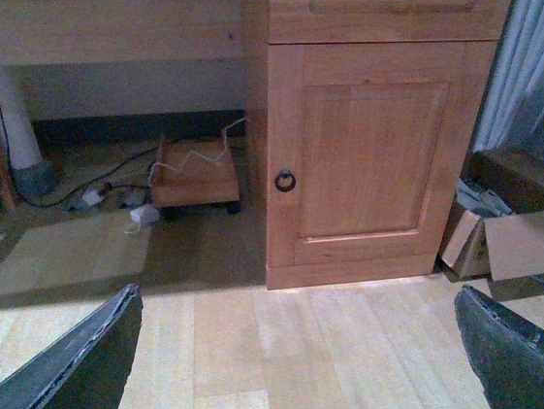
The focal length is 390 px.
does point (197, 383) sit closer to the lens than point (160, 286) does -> yep
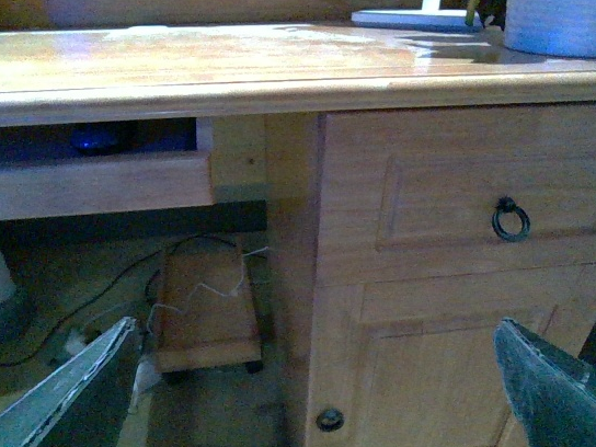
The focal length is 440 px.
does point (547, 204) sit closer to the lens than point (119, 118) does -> nope
